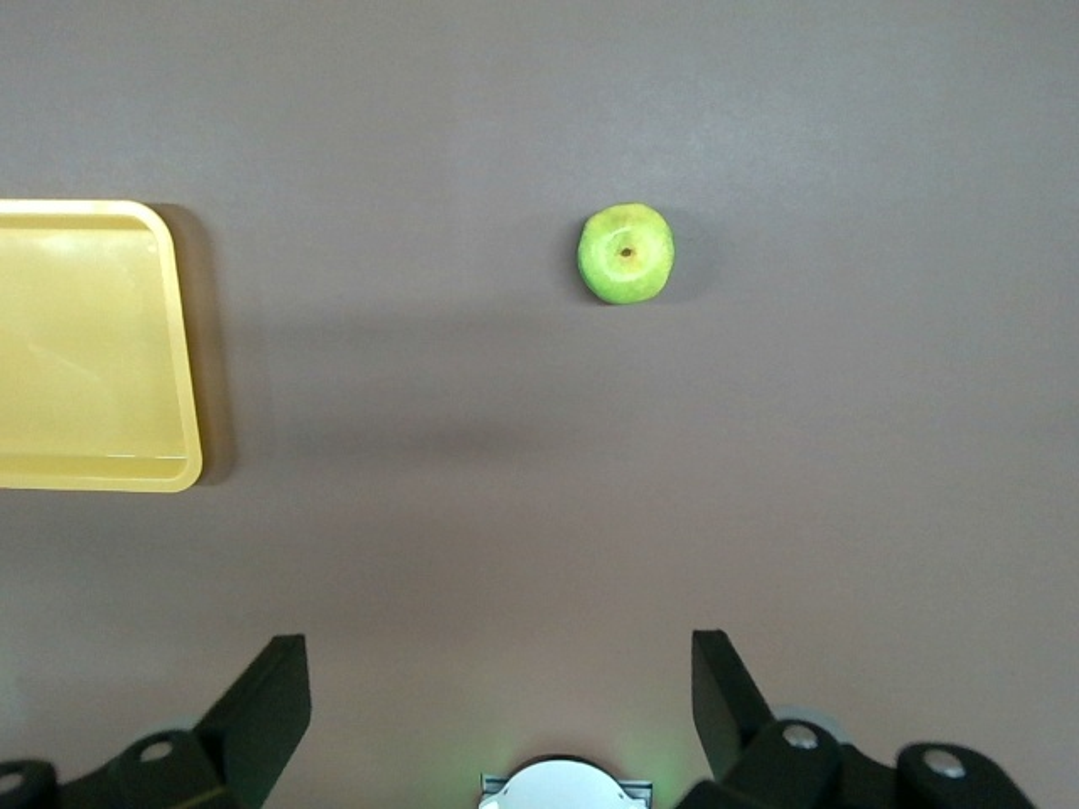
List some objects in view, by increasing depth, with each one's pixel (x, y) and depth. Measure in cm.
1. green apple: [626, 251]; 49.2 cm
2. yellow plastic tray: [96, 385]; 61.2 cm

